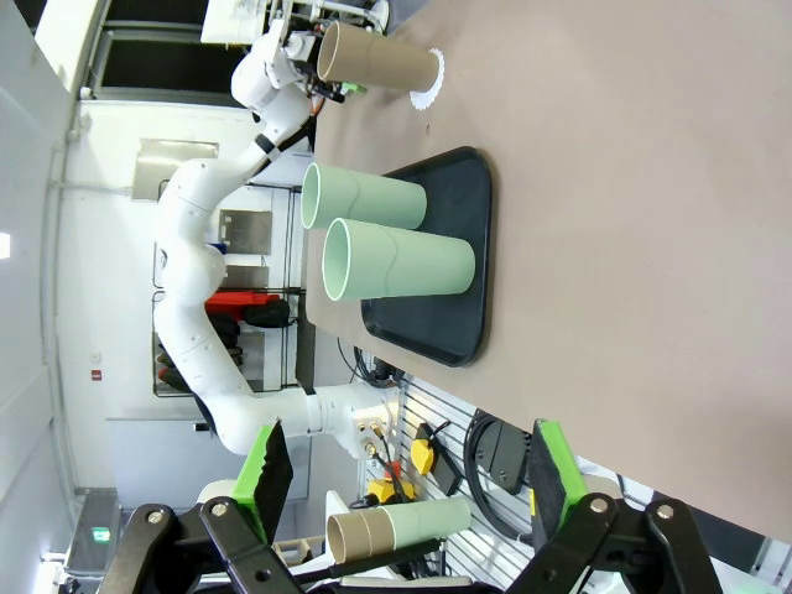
Query: How long is the green cup at pixel 373,260, measured along its longest visible side?
[a] 17 centimetres [b] 73 centimetres [c] 36 centimetres
Result: [a]
Query: I'd like to know the width of the green cup at pixel 373,260.
[a] 3 centimetres [b] 2 centimetres [c] 7 centimetres
Result: [c]
Query: What's the depth to the cardboard tube at pixel 361,56?
[a] 52 centimetres [b] 99 centimetres
Result: [a]
